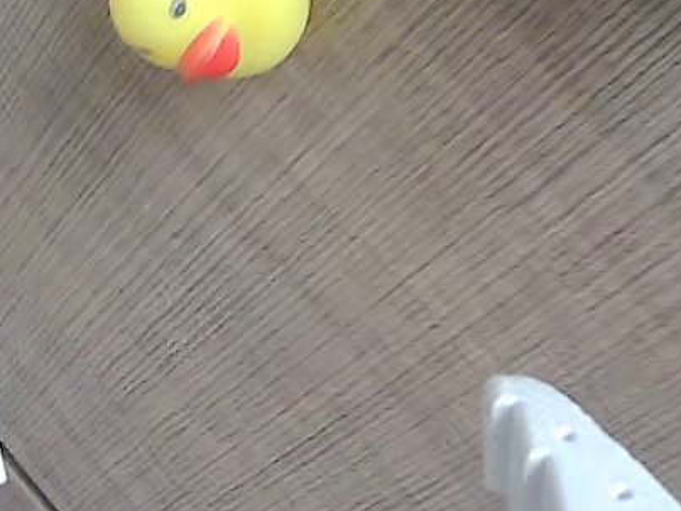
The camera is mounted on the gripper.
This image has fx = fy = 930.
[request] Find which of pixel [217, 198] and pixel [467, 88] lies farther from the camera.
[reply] pixel [217, 198]
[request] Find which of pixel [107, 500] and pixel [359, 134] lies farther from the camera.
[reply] pixel [107, 500]
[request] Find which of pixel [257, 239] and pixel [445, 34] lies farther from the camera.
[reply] pixel [257, 239]
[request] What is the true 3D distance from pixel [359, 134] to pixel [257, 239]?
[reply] 31 millimeters
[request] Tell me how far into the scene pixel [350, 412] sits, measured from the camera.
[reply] 186 millimeters
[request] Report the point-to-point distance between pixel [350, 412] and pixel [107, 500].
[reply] 80 millimeters
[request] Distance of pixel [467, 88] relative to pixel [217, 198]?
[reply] 55 millimeters
